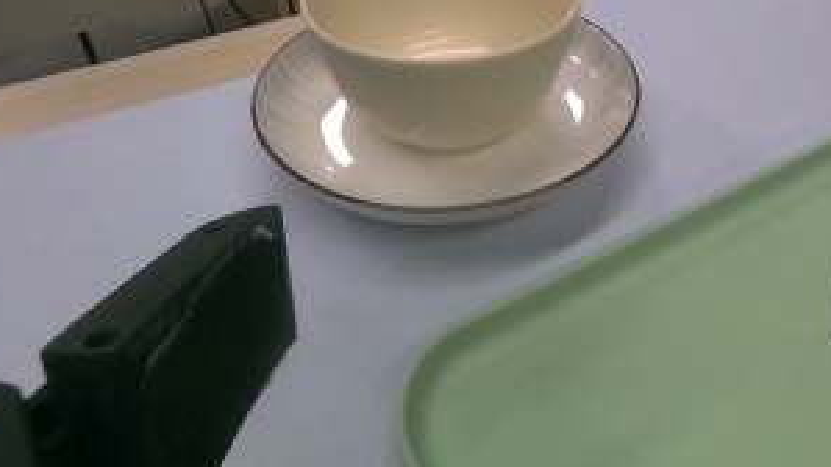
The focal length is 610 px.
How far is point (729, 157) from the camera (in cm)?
29.8
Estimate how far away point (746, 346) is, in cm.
21.5
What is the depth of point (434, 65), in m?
0.224
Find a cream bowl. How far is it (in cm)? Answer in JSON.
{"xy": [440, 15], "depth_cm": 32.3}
